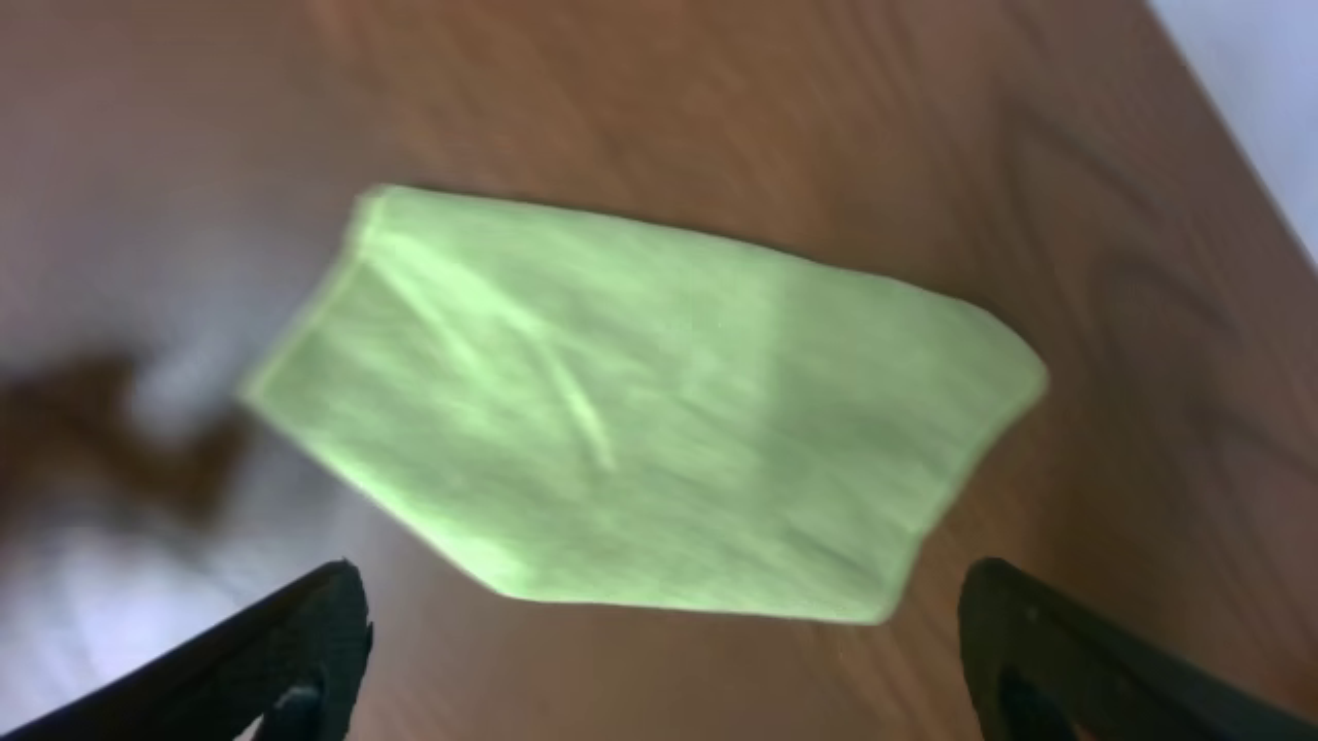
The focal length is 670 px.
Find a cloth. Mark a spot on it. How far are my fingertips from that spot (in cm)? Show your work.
Where the fingertips would meet: at (651, 613), depth ≈ 9.5 cm
Cloth: at (641, 441), depth ≈ 31.5 cm
Ahead = object depth − fingertip depth = 31.5 − 9.5 = 22.0 cm
Right of the fingertips ≈ -0.5 cm
Down from the fingertips ≈ 0.0 cm
Distance = √(ahead² + right² + down²) = √(22.0² + (-0.5)² + 0.0²) = 22.0 cm
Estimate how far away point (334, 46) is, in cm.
29.0
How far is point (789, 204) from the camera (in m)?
0.325
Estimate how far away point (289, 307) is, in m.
0.289
